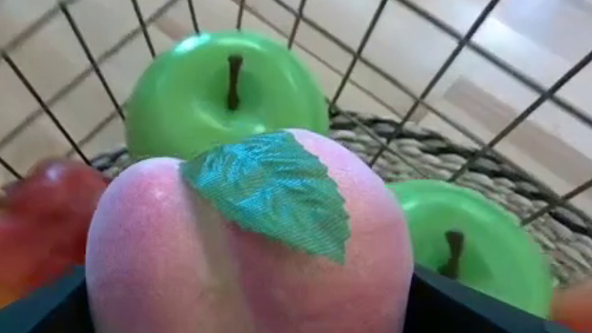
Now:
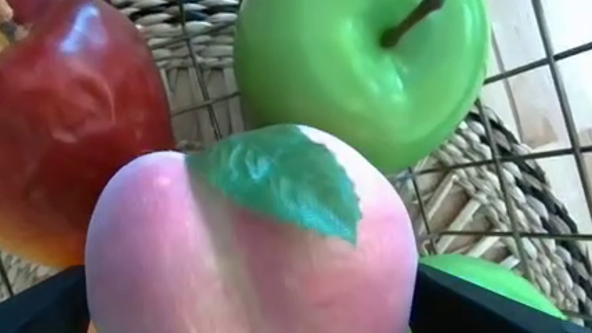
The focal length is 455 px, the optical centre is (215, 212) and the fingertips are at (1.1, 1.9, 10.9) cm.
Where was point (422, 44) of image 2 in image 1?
[260, 96]
